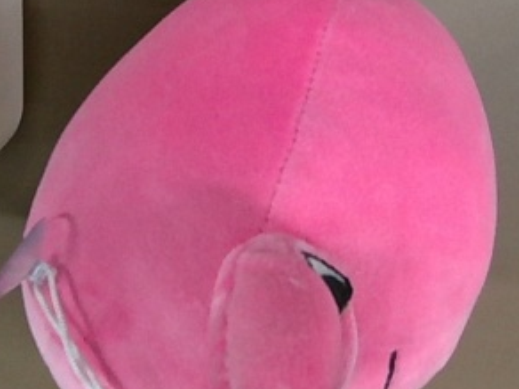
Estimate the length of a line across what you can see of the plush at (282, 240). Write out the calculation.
Real size ≈ 11.6 cm
Opposite edges: (100, 85), (436, 372)
Size in the image = √((436 - 100)² + (372 - 85)²) = 442 px
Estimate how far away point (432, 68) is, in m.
0.189
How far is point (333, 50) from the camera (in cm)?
17.5
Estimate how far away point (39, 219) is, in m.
0.170
